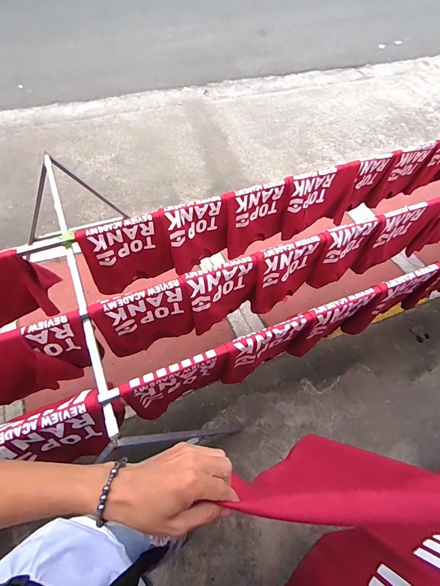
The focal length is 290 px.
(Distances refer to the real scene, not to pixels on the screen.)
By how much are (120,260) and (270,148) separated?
1880 millimetres

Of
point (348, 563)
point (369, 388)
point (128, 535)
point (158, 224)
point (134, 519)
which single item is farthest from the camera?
point (369, 388)

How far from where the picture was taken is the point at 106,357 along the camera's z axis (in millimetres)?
1390

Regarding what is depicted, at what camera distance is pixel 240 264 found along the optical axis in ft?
3.164

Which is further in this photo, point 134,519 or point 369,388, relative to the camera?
point 369,388

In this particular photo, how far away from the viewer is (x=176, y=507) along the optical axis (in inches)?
11.01

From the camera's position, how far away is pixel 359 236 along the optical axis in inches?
45.36

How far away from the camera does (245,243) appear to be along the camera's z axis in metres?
1.386

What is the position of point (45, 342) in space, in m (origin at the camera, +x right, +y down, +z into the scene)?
(-0.506, 0.143, 0.846)

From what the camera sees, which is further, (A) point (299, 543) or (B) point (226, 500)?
(A) point (299, 543)

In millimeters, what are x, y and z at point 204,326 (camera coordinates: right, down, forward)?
(-62, 130, 1135)

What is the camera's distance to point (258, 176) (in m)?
2.293

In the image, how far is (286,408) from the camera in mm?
1381

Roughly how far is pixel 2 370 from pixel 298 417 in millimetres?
1179

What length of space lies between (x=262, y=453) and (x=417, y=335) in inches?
42.51

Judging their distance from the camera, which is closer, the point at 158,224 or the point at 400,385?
the point at 158,224

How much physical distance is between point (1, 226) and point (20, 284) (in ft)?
3.862

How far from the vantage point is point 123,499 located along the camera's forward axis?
0.286 m

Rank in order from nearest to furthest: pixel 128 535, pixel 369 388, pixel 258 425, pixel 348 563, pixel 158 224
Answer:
pixel 128 535 < pixel 348 563 < pixel 158 224 < pixel 258 425 < pixel 369 388

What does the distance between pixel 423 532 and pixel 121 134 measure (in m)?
2.888

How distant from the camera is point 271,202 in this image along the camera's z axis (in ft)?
4.157

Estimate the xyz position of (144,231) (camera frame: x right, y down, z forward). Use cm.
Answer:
(-28.3, -23.0, 109.2)

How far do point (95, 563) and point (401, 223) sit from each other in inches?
55.30
